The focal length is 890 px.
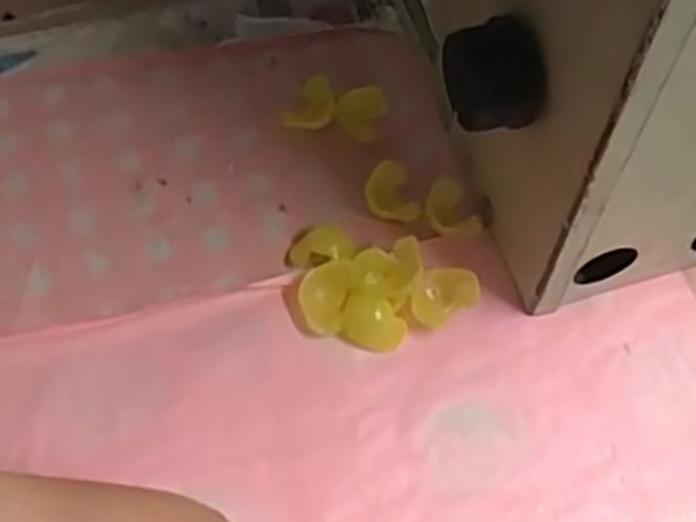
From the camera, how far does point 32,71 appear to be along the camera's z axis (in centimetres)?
35.3

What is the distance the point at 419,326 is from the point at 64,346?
113mm

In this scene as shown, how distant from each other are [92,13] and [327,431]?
207mm

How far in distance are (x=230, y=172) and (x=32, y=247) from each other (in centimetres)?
7.2

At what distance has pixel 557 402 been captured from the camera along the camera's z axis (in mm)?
282

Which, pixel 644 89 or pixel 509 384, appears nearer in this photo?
pixel 644 89

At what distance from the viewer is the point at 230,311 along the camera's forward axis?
29.6cm

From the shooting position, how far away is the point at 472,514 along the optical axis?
10.45 inches

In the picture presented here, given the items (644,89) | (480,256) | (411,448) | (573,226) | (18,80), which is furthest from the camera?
(18,80)

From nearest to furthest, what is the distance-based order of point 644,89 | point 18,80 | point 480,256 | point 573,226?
point 644,89
point 573,226
point 480,256
point 18,80

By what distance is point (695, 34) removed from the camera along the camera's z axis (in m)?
0.182

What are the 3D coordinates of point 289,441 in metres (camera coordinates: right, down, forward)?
(-0.017, 0.055, 0.278)

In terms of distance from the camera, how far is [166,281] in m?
0.304

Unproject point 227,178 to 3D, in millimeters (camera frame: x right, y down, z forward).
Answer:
(-43, -30, 322)

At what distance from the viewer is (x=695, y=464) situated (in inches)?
10.75

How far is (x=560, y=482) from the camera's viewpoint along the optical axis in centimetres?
27.0

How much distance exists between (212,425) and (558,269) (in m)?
0.116

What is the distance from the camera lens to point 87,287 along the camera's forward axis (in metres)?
0.303

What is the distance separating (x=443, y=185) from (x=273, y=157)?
6.3 centimetres

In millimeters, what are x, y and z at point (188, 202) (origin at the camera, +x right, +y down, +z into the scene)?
(-56, -21, 319)

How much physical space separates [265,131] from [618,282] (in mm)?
138

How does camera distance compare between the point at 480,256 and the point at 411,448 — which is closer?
the point at 411,448

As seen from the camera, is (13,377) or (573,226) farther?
(13,377)
